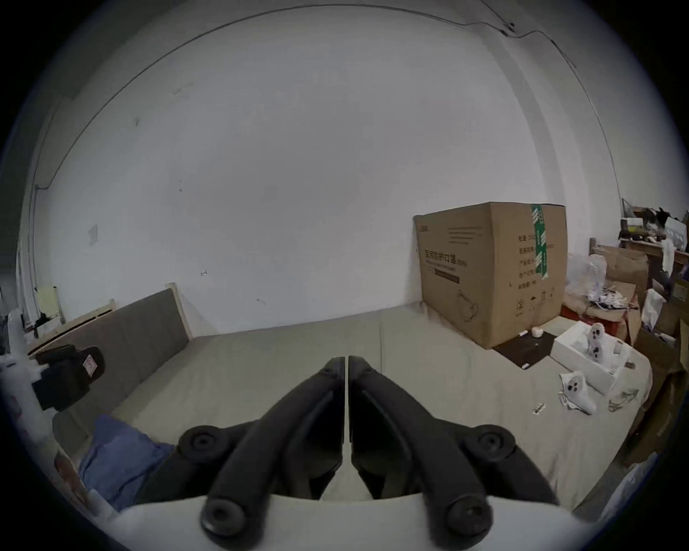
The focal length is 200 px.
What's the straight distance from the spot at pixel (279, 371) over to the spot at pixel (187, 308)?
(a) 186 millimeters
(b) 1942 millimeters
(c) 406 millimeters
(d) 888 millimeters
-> (d) 888 millimeters
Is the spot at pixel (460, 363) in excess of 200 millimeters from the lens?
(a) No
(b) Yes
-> (b) Yes
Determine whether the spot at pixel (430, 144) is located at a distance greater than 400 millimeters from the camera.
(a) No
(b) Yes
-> (b) Yes
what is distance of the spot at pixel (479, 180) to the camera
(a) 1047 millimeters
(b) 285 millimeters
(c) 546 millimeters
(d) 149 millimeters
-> (a) 1047 millimeters
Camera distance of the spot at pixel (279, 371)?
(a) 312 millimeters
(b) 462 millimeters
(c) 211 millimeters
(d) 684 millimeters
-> (d) 684 millimeters
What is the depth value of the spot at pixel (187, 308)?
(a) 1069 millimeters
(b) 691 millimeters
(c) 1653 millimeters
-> (a) 1069 millimeters
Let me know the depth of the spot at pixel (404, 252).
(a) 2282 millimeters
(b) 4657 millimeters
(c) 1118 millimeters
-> (c) 1118 millimeters
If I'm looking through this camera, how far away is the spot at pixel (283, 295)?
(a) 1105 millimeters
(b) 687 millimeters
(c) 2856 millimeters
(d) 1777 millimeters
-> (a) 1105 millimeters
